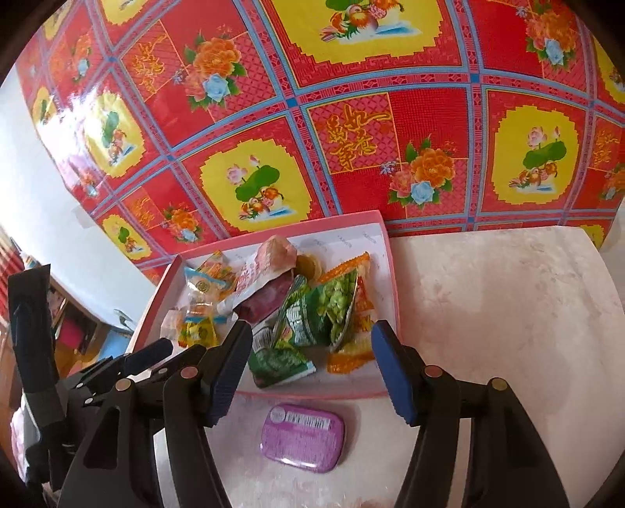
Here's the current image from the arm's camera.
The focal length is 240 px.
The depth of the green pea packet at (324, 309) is 15.5 centimeters.
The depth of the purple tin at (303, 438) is 12.7 centimeters.
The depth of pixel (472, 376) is 13.0 centimeters.
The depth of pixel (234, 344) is 9.1 centimeters.
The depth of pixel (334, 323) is 14.5 centimeters.
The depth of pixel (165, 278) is 28.1 centimeters.
